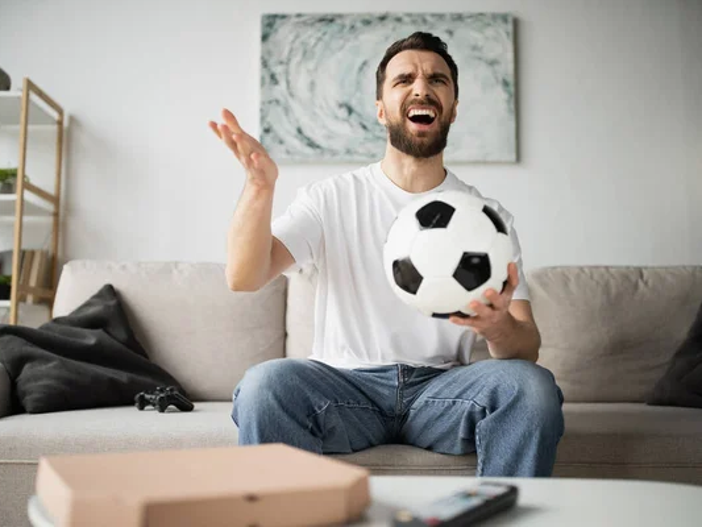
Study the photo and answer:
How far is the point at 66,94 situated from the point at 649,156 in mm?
2415

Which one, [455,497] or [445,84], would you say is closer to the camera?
[455,497]

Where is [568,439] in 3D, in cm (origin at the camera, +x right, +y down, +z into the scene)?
(48, 39, 154)

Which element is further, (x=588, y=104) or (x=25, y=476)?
(x=588, y=104)

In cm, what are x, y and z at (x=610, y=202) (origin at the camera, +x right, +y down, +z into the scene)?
(105, -25, 283)

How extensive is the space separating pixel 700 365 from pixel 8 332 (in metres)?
1.89

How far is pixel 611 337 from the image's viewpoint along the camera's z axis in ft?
6.83

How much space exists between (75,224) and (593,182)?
211 centimetres

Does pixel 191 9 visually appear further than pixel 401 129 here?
Yes

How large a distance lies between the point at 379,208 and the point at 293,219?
20 centimetres

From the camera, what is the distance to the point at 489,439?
4.06ft

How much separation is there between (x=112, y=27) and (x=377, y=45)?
3.64 feet

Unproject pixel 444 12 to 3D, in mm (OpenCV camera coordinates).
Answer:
(386, -1037, 2885)

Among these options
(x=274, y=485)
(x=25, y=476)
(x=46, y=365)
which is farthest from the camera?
(x=46, y=365)

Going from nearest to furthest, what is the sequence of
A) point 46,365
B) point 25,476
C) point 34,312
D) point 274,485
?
1. point 274,485
2. point 25,476
3. point 46,365
4. point 34,312

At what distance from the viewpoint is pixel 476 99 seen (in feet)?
9.37

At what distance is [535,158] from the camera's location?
2.84 meters

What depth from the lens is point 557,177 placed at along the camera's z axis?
2.84m

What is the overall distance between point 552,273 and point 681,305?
390 mm

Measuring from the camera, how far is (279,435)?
1176mm

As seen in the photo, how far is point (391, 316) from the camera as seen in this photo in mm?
1484

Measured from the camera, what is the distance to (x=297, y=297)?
2.18 m

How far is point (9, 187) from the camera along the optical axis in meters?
2.68
